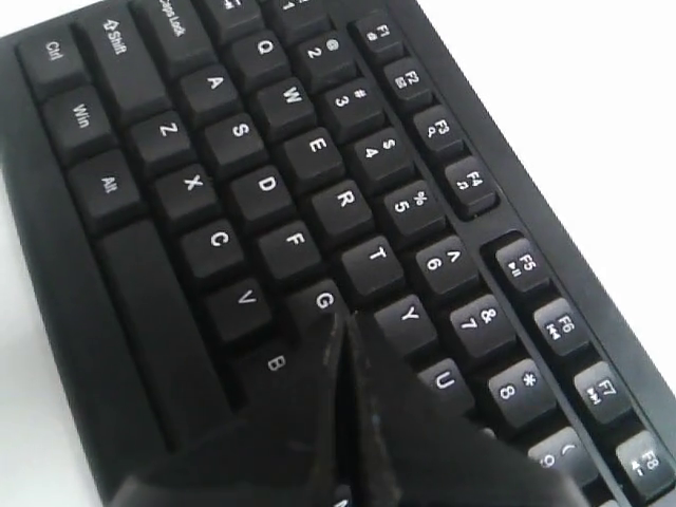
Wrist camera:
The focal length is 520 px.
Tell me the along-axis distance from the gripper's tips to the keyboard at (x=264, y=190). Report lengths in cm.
4.4 cm
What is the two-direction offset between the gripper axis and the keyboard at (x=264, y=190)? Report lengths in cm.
left 2.2 cm / up 3.3 cm
